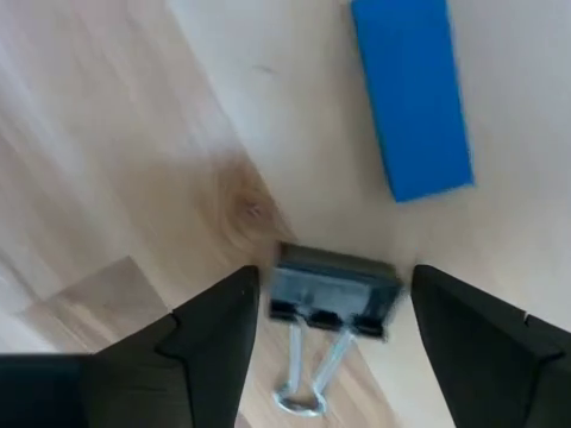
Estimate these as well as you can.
dist the blue eraser at (411, 95) to the black binder clip at (333, 295)?
A) 5.5 cm B) 9.6 cm
Answer:
A
closest to cam between point (253, 410) and the black binder clip at (333, 295)?
A) point (253, 410) B) the black binder clip at (333, 295)
Answer:
B
From where this photo was taken, how far away is point (133, 140)?
A) 10.4 cm B) 19.0 cm C) 34.8 cm
Answer:
A
In the actual world, point (253, 410) is how far from point (133, 140)?
A) 5.9 cm B) 3.8 cm C) 9.2 cm D) 2.5 cm
Answer:
C
What's the depth of the blue eraser at (411, 95) in this frame?
A) 9.1 cm B) 5.3 cm
Answer:
A
Quick one: depth of point (502, 83)?
A) 5.9 cm B) 9.7 cm
Answer:
B
